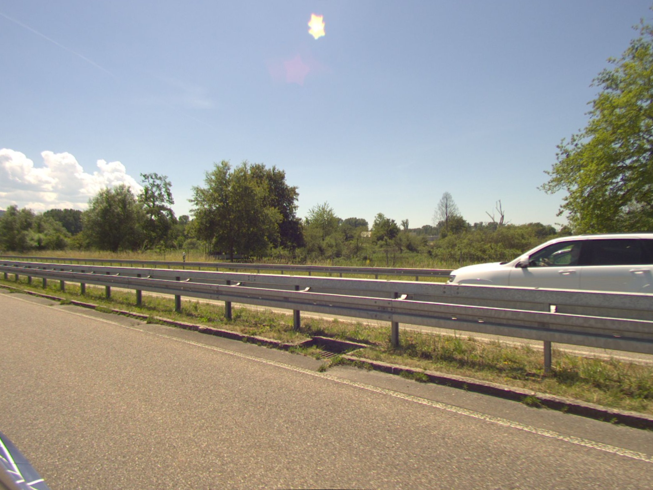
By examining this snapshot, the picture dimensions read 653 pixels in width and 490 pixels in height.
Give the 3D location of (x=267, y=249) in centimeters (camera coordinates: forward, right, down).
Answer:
(3923, -574, 40)

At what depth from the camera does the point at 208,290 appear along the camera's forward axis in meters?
8.39

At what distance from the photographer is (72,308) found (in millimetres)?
10822

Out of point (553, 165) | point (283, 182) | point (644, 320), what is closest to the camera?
point (644, 320)

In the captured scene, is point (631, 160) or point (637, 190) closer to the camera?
point (631, 160)

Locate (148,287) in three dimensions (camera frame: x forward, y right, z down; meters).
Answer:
(9.87, -4.33, 1.00)

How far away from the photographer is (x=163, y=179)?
77.2m

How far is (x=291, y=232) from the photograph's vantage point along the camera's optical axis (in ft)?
179

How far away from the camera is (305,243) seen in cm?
5592

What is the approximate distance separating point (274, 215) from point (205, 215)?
6593 millimetres

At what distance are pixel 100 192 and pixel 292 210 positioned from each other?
30.6m

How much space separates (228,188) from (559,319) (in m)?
36.9

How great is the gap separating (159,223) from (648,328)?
78.1 meters

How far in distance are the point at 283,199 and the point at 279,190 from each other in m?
1.62

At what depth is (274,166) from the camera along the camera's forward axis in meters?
57.3

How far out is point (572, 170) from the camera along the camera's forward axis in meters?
22.9

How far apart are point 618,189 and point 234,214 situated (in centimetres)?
3273

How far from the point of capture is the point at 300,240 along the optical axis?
5442cm

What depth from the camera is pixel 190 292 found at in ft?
28.6

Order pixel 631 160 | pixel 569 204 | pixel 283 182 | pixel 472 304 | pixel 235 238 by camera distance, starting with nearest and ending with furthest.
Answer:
pixel 472 304 < pixel 631 160 < pixel 569 204 < pixel 235 238 < pixel 283 182

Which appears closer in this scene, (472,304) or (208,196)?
(472,304)

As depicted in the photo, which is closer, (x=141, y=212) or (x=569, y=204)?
(x=569, y=204)

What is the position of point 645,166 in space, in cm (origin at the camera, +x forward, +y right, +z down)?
(2003, 1565, -375)
